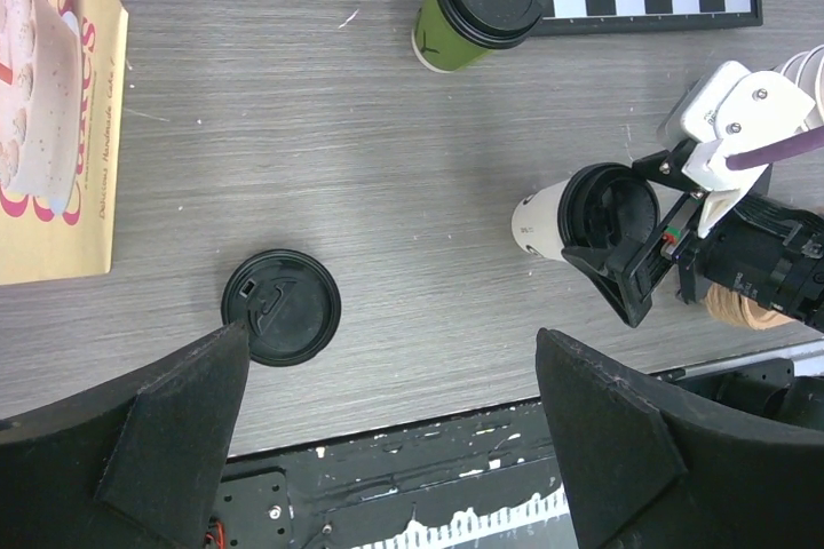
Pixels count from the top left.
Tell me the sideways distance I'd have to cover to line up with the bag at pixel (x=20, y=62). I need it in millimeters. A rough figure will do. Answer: 187 mm to the left
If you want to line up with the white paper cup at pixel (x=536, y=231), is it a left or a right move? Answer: right
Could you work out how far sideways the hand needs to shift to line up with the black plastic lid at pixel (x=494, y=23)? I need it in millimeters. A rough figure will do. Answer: 71 mm to the right
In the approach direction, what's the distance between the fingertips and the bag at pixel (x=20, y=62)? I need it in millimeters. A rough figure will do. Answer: 157 mm
